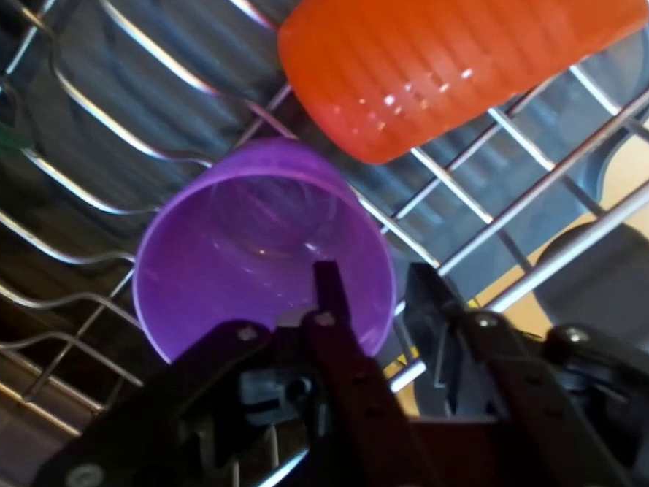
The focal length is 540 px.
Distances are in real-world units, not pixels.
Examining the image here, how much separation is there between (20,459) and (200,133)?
16.2 centimetres

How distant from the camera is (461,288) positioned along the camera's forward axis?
257 mm

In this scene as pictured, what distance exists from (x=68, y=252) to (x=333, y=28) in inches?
6.77

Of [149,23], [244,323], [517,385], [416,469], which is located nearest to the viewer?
[416,469]

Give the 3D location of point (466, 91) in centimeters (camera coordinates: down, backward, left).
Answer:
(-4.4, -15.8, -4.0)

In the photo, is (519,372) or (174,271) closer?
(519,372)

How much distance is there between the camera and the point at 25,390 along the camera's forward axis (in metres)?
0.245

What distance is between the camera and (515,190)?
0.244 meters

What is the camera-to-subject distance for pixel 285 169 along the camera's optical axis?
14.1 cm

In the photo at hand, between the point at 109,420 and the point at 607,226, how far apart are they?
143 mm

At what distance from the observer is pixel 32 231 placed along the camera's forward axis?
0.803 ft

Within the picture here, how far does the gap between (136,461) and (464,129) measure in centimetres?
19.0

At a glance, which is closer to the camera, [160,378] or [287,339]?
[160,378]

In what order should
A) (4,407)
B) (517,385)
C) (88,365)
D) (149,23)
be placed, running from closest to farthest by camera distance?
(517,385)
(149,23)
(4,407)
(88,365)

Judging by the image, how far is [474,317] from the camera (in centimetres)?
13.2

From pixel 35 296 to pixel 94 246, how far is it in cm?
4.1

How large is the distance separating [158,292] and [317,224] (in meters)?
0.093

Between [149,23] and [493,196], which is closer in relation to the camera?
[149,23]

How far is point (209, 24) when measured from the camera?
210mm

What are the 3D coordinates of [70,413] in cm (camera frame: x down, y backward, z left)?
(8.5, -25.7, 12.6)

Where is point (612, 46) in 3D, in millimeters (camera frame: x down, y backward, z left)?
(-77, -222, -112)

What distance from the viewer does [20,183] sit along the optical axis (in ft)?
0.769

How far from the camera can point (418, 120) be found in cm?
16.5
